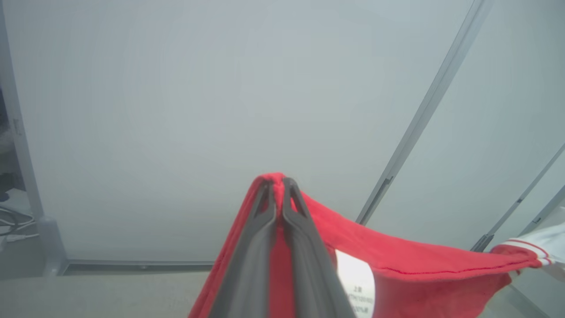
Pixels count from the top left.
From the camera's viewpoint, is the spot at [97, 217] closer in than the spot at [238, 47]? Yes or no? No.
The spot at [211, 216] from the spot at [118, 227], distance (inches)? 8.2
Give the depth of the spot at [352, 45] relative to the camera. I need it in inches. 16.3
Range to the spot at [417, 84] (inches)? 19.6
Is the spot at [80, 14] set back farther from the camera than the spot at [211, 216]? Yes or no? No.
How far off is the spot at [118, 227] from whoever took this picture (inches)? 19.3
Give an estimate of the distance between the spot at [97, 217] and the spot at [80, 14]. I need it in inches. 15.2
